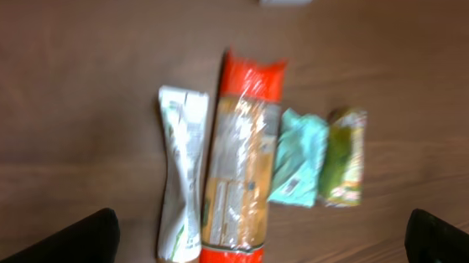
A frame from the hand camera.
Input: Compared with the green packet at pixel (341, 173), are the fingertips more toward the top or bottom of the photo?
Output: Bottom.
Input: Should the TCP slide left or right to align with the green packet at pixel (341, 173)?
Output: Right.
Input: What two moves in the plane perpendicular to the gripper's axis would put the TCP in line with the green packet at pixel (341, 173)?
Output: Right 0.115 metres, down 0.148 metres.
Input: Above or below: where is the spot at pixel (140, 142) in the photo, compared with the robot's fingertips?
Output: Above.
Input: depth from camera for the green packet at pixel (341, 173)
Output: 0.372 metres.
